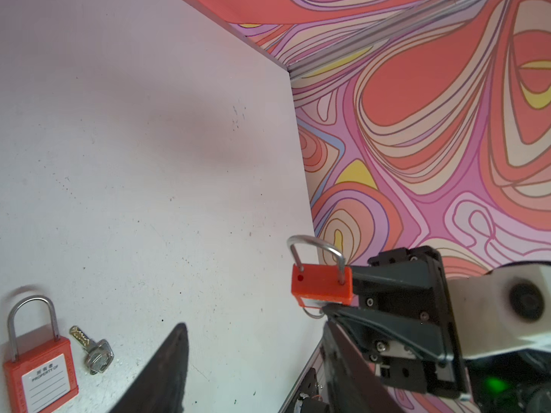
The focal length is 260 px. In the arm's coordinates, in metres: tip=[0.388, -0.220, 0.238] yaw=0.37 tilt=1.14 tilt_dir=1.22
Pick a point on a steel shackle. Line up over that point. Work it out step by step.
Steel shackle: pixel (34, 297)
Where the gripper would land: (33, 304)
Gap right in the image: about -0.003 m
Gap up in the image: about 0.006 m
Image right, in the arm's axes = (cos(yaw), sin(yaw)) = (cos(0.37), sin(0.37)) = (0.932, 0.362)
Image up, in the arm's axes = (-sin(yaw), cos(yaw)) = (-0.362, 0.932)
Move = gap right * image right + gap up * image up = -0.003 * (0.932, 0.362) + 0.006 * (-0.362, 0.932) = (-0.005, 0.005) m
Goal = tip + move = (0.388, -0.220) + (-0.005, 0.005) = (0.383, -0.215) m
Distance to move = sqrt((-0.005)^2 + 0.005^2) = 0.007 m
Already lined up (within 0.02 m)? 0.007 < 0.02, so yes
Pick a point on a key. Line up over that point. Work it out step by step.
Key: pixel (99, 357)
Where the gripper would land: (33, 304)
Gap right in the image: about 0.061 m
Gap up in the image: about -0.050 m
Image right, in the arm's axes = (cos(yaw), sin(yaw)) = (cos(0.37), sin(0.37)) = (0.932, 0.362)
Image up, in the arm's axes = (-sin(yaw), cos(yaw)) = (-0.362, 0.932)
Move = gap right * image right + gap up * image up = 0.061 * (0.932, 0.362) + (-0.050) * (-0.362, 0.932) = (0.075, -0.025) m
Goal = tip + move = (0.388, -0.220) + (0.075, -0.025) = (0.463, -0.245) m
Distance to move = sqrt(0.075^2 + (-0.025)^2) = 0.079 m
Already lined up (within 0.02 m)? 0.079 >= 0.02, so no
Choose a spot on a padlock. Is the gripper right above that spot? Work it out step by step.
Padlock: pixel (38, 372)
Where the gripper would land: (33, 304)
Gap right in the image: about 0.007 m
Gap up in the image: about -0.046 m
Image right, in the arm's axes = (cos(yaw), sin(yaw)) = (cos(0.37), sin(0.37)) = (0.932, 0.362)
Image up, in the arm's axes = (-sin(yaw), cos(yaw)) = (-0.362, 0.932)
Move = gap right * image right + gap up * image up = 0.007 * (0.932, 0.362) + (-0.046) * (-0.362, 0.932) = (0.023, -0.040) m
Goal = tip + move = (0.388, -0.220) + (0.023, -0.040) = (0.411, -0.260) m
Distance to move = sqrt(0.023^2 + (-0.040)^2) = 0.046 m
Lined up (within 0.02 m)? 0.046 >= 0.02, so no
